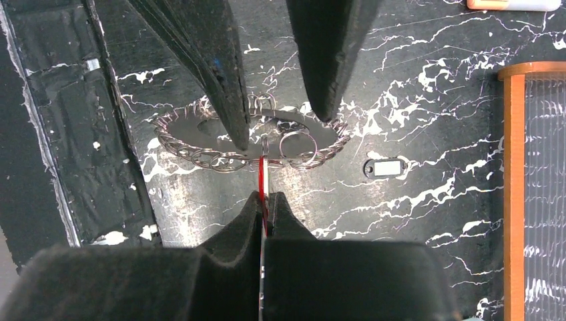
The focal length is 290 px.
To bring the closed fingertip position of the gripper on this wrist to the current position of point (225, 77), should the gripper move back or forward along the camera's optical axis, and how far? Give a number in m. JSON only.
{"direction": "back", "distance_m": 0.059}

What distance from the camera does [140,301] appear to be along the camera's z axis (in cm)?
3.0

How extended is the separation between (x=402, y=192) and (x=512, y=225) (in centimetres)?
13.2

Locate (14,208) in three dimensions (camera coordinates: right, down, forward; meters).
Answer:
(-0.243, 0.040, 0.258)

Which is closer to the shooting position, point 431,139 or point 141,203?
point 141,203

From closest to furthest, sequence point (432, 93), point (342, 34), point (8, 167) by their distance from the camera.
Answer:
point (342, 34) → point (8, 167) → point (432, 93)

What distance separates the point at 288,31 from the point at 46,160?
26.0 cm

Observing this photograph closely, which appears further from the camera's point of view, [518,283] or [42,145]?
[518,283]

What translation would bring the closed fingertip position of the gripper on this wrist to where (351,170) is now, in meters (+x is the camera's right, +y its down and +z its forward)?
(0.081, -0.010, 0.164)

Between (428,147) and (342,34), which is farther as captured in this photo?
(428,147)

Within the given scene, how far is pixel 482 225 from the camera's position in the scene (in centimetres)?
34.6

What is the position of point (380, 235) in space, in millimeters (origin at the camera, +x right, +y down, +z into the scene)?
(109, 80, 323)

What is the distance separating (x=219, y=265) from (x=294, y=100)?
0.883 ft

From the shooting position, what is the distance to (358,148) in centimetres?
31.4

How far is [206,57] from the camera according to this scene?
8.3cm

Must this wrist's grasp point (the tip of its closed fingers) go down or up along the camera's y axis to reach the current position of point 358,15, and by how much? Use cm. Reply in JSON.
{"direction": "up", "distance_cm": 6.6}

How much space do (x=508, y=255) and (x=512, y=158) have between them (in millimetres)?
111

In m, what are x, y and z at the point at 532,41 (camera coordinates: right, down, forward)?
(0.302, -0.147, 0.347)

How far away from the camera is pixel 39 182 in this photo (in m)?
0.261

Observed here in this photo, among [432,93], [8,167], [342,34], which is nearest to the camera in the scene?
[342,34]

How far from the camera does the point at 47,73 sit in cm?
26.0

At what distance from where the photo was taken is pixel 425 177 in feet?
1.081

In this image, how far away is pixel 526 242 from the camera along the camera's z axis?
356mm

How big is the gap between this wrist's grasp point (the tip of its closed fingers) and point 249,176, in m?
0.148

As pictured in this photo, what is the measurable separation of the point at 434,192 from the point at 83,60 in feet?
1.277

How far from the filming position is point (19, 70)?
0.831ft

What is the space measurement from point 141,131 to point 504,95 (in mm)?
392
